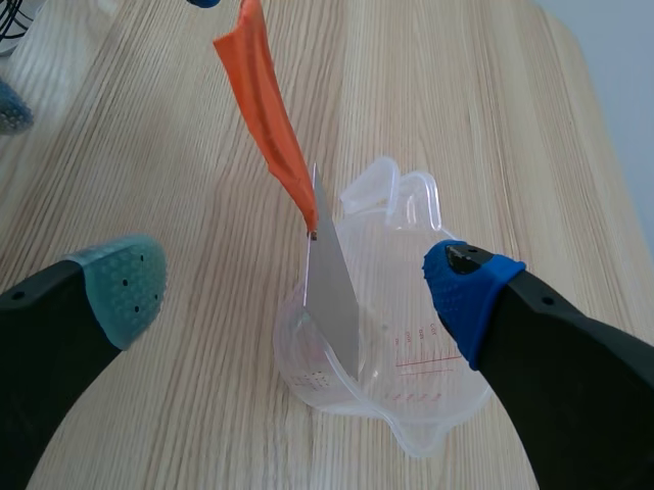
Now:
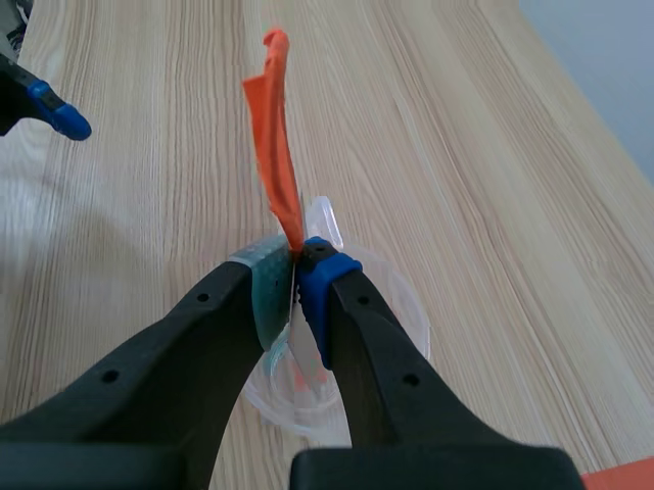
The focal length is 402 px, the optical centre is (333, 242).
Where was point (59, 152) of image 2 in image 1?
[133, 14]
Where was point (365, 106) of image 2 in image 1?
[442, 105]
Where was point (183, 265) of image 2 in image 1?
[233, 188]
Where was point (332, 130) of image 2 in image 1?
[408, 114]
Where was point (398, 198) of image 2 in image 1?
[451, 205]
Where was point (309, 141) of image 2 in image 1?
[384, 115]
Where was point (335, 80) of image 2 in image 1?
[422, 67]
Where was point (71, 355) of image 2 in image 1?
[88, 237]
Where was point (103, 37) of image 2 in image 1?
out of view
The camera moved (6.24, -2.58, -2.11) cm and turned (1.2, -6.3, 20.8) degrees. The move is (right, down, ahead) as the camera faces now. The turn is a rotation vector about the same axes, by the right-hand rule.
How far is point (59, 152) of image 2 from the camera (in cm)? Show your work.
In image 1: (133, 14)
Lens distortion: small
Without the rotation = (133, 14) rotated by (-1.2, 6.3, -20.8) degrees = (125, 109)
Shift in x = 125 - 59 = 66 px
Pixels from centre = 125 - 333 = -208 px
Depth = (focal length * move right - pixels from centre * move ahead) / shift = (402 * 6.24 - (-208) * (-2.11)) / 66 = (2508.48 - 438.88) / 66 = 2069.6 / 66 = 31.4 cm
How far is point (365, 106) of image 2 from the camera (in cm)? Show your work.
In image 1: (442, 105)
Lens distortion: small
Without the rotation = (442, 105) rotated by (-1.2, 6.3, -20.8) degrees = (433, 72)
Shift in x = 433 - 365 = 68 px
Pixels from centre = 433 - 333 = 100 px
Depth = (focal length * move right - pixels from centre * move ahead) / shift = (402 * 6.24 - 100 * (-2.11)) / 68 = (2508.48 - (-211)) / 68 = 2719.48 / 68 = 40.0 cm
